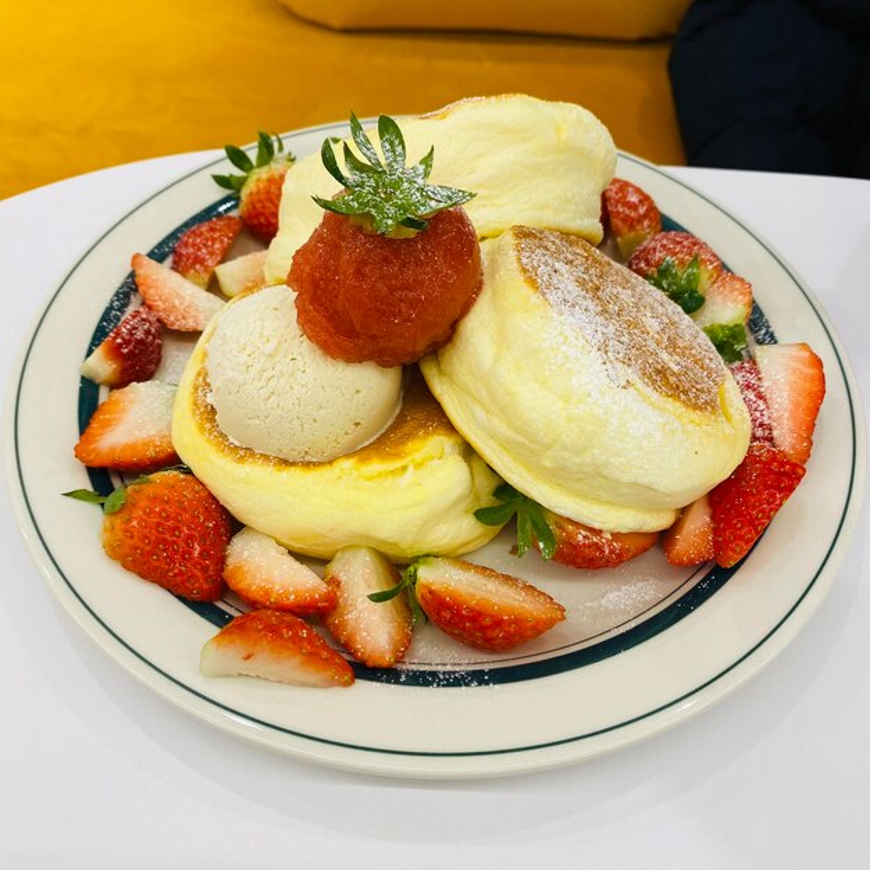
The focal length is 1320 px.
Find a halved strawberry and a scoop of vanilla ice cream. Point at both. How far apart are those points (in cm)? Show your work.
Halved strawberry: pixel (274, 652), depth: about 36.7 cm
Scoop of vanilla ice cream: pixel (292, 385), depth: about 39.3 cm
Offset in the image plane: about 7.5 cm
Depth offset = 39.3 - 36.7 = 2.6 cm
Total distance = sqrt(offset in the image plane^2 + depth offset^2) = sqrt(7.5^2 + 2.6^2) = 7.9 cm
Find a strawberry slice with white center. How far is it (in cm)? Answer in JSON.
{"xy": [482, 603], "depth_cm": 38.0}
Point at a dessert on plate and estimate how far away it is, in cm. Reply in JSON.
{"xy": [437, 389], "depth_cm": 41.2}
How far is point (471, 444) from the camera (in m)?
0.406
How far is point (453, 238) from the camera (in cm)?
37.4
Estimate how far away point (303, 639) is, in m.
0.371
